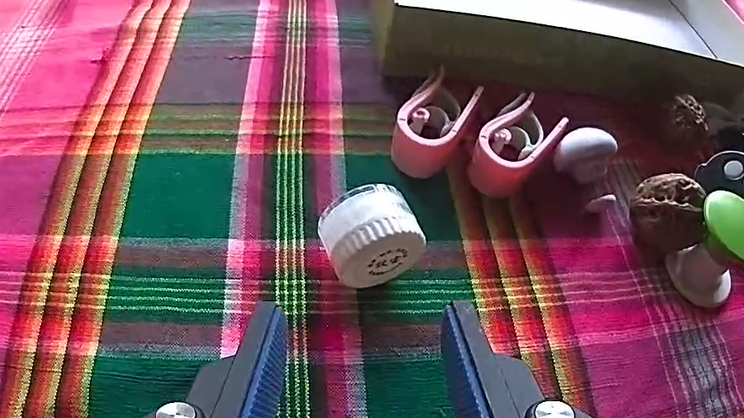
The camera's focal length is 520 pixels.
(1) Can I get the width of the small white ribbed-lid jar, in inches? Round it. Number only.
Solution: 1
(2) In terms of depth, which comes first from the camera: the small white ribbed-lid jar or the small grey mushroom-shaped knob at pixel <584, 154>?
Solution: small white ribbed-lid jar
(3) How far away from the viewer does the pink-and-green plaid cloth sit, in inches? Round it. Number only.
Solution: 6
